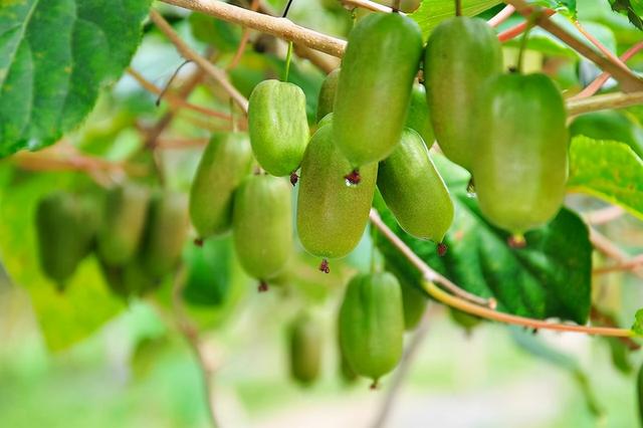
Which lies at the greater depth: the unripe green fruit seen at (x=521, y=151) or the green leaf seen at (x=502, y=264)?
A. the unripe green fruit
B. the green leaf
B
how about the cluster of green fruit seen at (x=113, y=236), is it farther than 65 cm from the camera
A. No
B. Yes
A
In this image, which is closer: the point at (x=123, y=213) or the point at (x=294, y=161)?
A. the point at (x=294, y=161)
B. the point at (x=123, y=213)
A
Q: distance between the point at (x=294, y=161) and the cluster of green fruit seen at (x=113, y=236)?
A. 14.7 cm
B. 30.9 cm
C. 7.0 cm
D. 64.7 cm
A
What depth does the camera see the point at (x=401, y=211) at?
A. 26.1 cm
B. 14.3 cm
A
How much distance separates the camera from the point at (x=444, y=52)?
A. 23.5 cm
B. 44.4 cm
A
